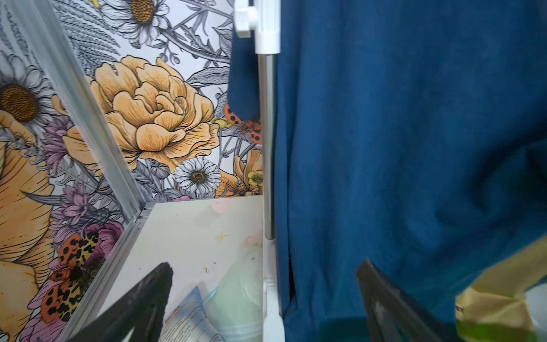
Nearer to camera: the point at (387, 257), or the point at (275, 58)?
the point at (275, 58)
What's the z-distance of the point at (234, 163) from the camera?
approximately 51.5cm
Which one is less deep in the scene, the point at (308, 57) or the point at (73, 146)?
the point at (308, 57)
